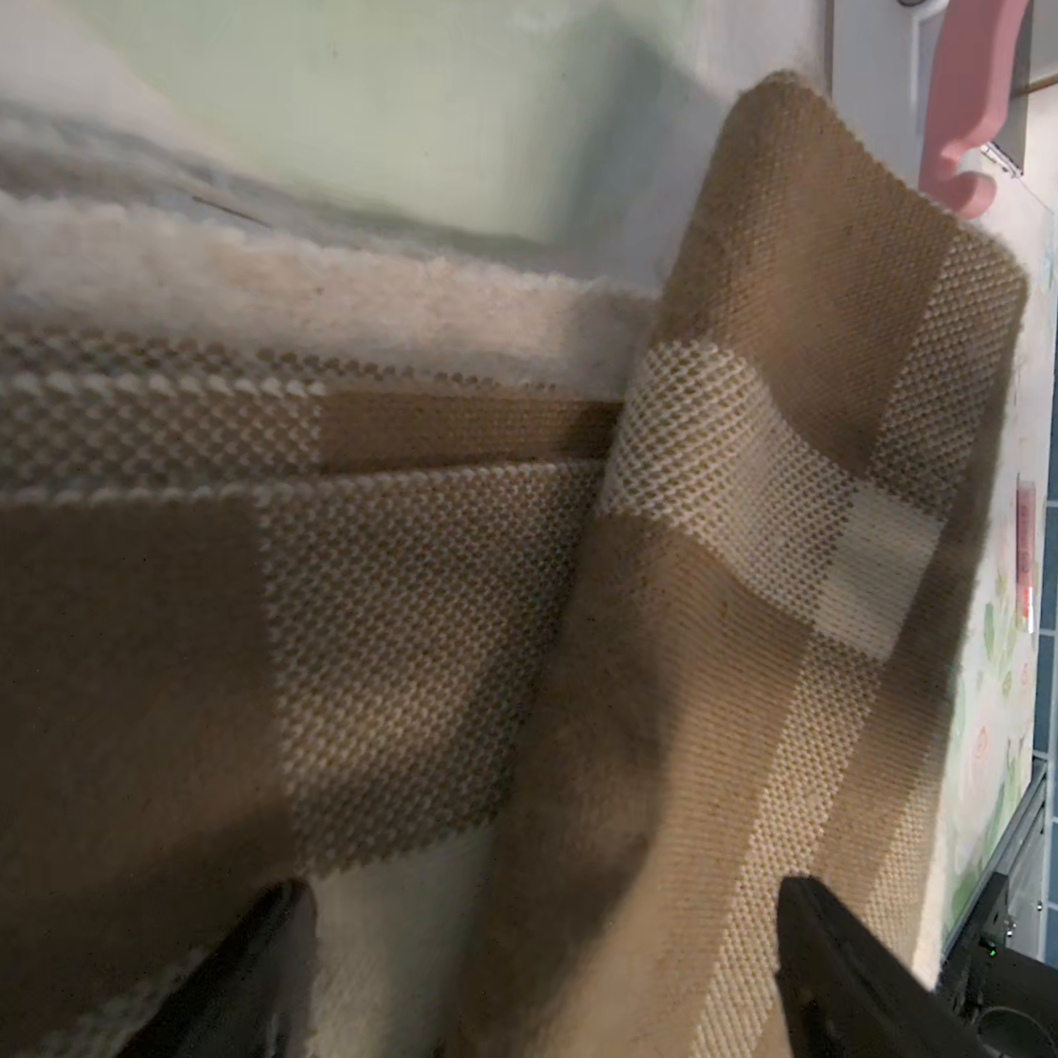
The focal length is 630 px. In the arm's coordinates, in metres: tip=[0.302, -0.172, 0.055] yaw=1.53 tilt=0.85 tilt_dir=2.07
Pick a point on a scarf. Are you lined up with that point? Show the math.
Scarf: pixel (787, 472)
Spot straight below the gripper: (492, 856)
Gap right in the image: about 0.052 m
Gap up in the image: about 0.059 m
Image right, in the arm's axes = (cos(yaw), sin(yaw)) = (cos(1.53), sin(1.53)) = (0.041, 0.999)
Image up, in the arm's axes = (-sin(yaw), cos(yaw)) = (-0.999, 0.041)
Move = gap right * image right + gap up * image up = 0.052 * (0.041, 0.999) + 0.059 * (-0.999, 0.041) = (-0.057, 0.054) m
New position = tip + move = (0.302, -0.172) + (-0.057, 0.054) = (0.245, -0.118) m
Distance to move = sqrt((-0.057)^2 + 0.054^2) = 0.079 m
Lined up (within 0.02 m)? 0.079 >= 0.02, so no
